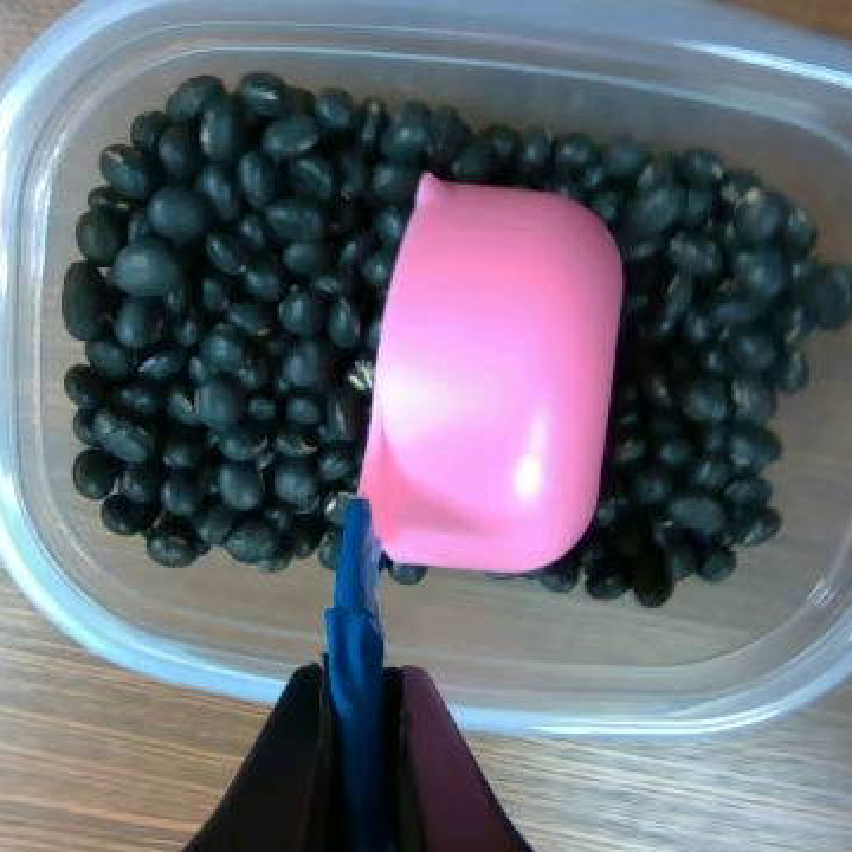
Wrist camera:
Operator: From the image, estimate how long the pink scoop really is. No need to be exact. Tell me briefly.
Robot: 0.07 metres or so.
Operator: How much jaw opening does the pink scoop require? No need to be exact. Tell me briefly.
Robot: 0.04 metres, roughly.
